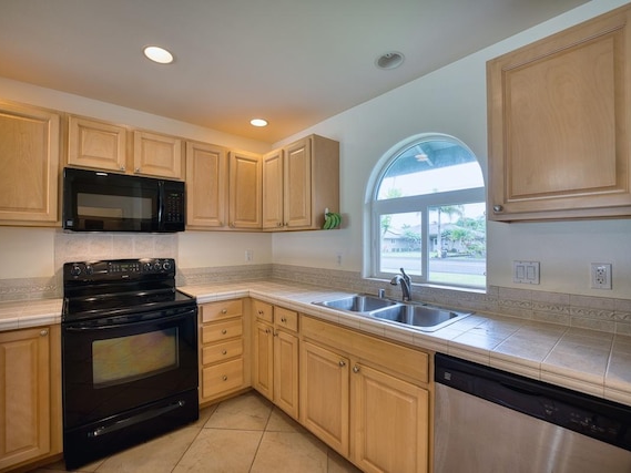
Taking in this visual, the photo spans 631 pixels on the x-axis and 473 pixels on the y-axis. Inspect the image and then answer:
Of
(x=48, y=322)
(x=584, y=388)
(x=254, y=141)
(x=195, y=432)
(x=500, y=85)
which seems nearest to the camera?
(x=584, y=388)

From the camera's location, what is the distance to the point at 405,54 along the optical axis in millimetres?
1783

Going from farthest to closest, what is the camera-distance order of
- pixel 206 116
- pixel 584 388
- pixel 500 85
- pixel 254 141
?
pixel 254 141 → pixel 206 116 → pixel 500 85 → pixel 584 388

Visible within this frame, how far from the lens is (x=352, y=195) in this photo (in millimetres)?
2503

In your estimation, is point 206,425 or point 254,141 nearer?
point 206,425

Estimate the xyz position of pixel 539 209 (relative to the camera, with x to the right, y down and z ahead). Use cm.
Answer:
(93, -11, 127)

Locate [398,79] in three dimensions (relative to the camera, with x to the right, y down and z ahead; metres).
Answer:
(0.56, -1.06, 2.06)

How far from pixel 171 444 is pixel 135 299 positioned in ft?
3.20

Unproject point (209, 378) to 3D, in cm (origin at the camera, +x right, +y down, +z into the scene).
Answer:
(-80, 107, 229)

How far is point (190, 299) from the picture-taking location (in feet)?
7.13

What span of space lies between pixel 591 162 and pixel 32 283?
3212 millimetres

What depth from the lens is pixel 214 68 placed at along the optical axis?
189 centimetres

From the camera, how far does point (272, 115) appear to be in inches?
103

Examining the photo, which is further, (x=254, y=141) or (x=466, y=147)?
(x=254, y=141)

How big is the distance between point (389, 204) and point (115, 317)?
6.54 feet

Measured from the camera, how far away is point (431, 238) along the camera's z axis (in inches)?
82.3

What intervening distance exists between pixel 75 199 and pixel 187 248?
96cm

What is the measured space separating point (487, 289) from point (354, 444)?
1121 millimetres

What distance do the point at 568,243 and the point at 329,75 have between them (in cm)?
165

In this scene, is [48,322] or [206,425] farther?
[206,425]

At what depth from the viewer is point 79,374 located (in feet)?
5.79

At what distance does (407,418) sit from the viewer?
1.39 m

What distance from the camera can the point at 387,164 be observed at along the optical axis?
2.36 m
